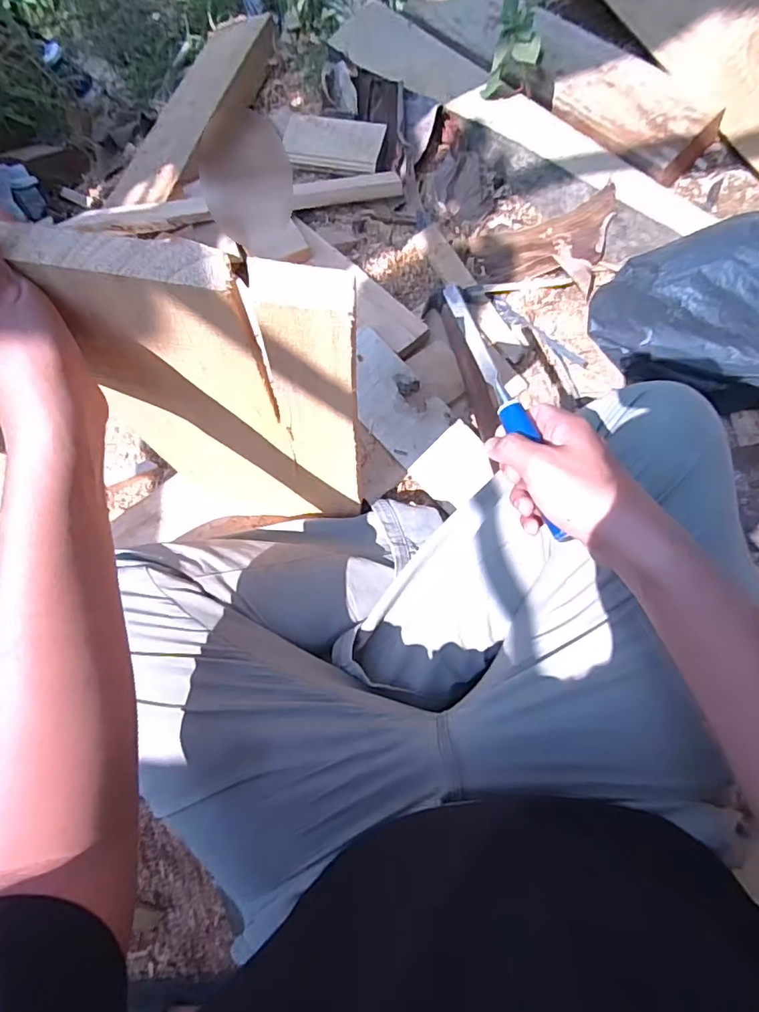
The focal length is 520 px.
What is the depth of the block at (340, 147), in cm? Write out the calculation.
Edges: (282, 136), (381, 149)
True size ≈ 16.1 cm
Size in pixels = √((381 - 282)² + (149 - 136)²) = 100 px
Depth = focal length × true size / size in pixels = 520 × 16.1 / 100 = 83.7 cm
